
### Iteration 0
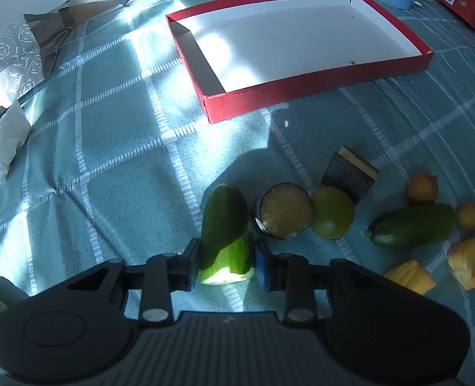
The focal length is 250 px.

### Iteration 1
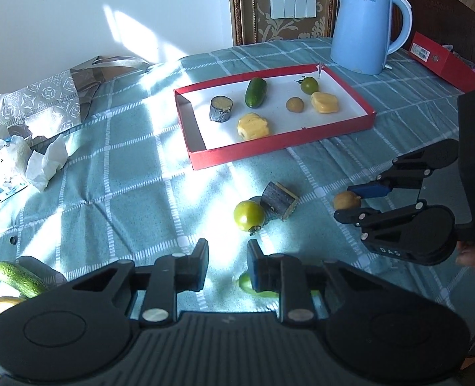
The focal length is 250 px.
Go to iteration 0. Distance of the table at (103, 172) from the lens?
0.201 m

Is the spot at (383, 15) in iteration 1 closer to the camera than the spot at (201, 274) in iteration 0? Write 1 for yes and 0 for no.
0

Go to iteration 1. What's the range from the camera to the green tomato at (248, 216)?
0.261 m

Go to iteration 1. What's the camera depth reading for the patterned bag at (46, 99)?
0.365 m

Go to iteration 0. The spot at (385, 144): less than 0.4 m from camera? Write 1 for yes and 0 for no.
1

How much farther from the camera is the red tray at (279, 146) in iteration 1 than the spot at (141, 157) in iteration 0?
0.141 m

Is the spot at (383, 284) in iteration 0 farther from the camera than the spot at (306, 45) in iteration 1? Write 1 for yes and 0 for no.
0

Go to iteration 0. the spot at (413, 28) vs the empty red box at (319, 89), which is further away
the spot at (413, 28)

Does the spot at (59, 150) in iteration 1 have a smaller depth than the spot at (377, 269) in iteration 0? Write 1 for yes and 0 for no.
0

